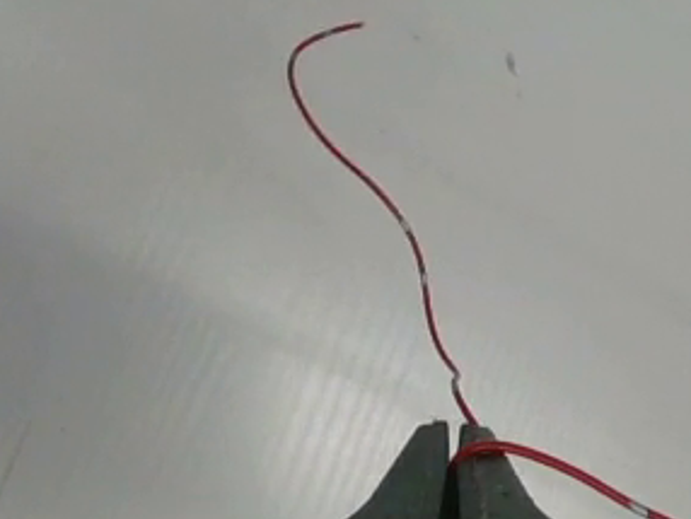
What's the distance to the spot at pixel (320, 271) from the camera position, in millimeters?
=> Approx. 311mm
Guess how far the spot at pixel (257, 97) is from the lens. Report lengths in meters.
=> Approx. 0.311m
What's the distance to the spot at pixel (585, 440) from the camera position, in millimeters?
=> Approx. 322mm
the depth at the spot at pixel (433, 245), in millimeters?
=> Approx. 317mm
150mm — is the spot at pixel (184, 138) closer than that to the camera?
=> Nope
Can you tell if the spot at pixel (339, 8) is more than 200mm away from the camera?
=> Yep
